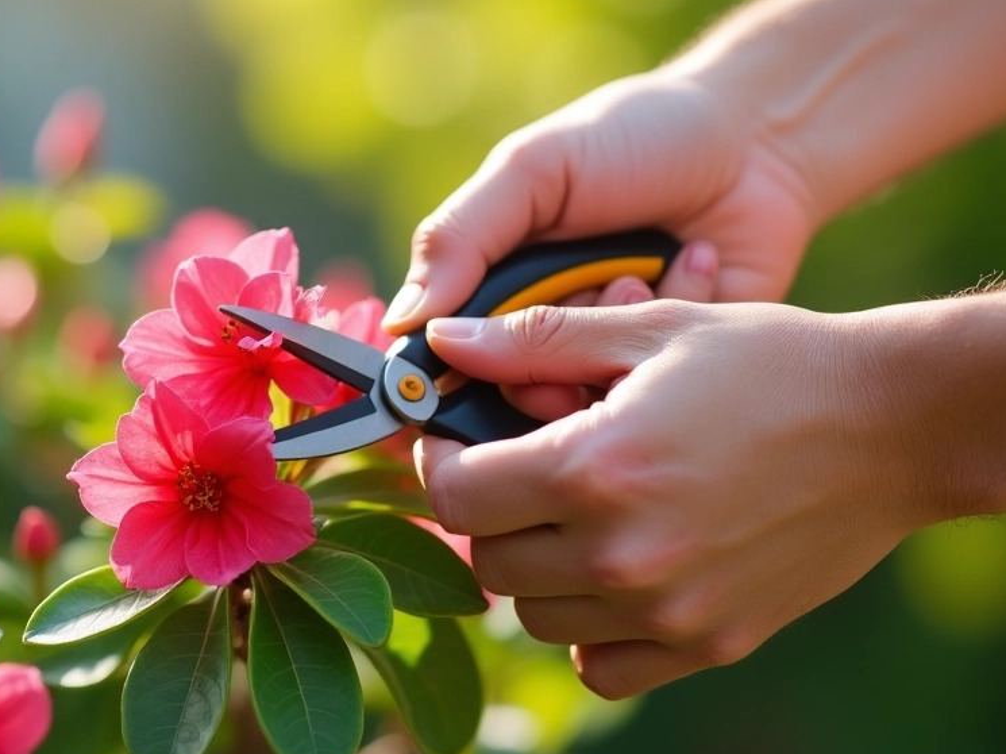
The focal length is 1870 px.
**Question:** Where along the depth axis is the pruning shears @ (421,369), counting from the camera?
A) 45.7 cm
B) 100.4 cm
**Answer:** A) 45.7 cm

